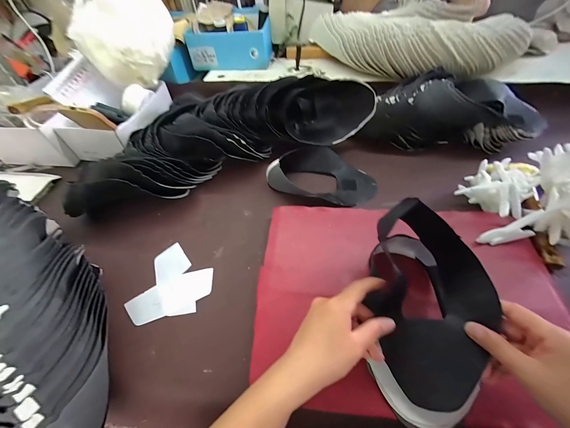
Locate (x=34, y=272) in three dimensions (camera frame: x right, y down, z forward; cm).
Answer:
(-30.8, 7.2, 30.0)

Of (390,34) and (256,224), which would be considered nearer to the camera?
(256,224)

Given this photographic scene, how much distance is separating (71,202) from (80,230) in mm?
58

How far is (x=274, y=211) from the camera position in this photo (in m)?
0.46

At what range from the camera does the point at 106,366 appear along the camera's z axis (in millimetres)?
311

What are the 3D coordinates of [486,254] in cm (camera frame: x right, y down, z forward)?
(32.1, 6.5, 38.9)

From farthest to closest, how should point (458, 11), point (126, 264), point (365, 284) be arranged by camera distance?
point (458, 11), point (126, 264), point (365, 284)

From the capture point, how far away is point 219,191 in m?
0.53

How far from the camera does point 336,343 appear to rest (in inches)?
9.15

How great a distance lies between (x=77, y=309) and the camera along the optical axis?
302mm

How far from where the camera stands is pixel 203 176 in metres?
0.53

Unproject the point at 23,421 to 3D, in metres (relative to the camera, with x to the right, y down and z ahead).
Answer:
(-0.254, 0.201, 0.236)

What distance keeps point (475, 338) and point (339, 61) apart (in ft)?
2.43

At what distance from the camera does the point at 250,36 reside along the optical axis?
2.282ft

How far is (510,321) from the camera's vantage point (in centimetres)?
24.9

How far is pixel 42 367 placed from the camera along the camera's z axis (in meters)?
0.26

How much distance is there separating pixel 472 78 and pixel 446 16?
19.4 cm

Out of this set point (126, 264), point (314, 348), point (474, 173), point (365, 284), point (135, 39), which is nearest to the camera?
point (314, 348)

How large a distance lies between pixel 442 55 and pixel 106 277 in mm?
826

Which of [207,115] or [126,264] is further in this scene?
[207,115]

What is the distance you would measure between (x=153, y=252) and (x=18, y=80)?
2.282 feet

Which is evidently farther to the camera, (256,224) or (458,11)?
(458,11)

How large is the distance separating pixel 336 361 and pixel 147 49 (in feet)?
2.37
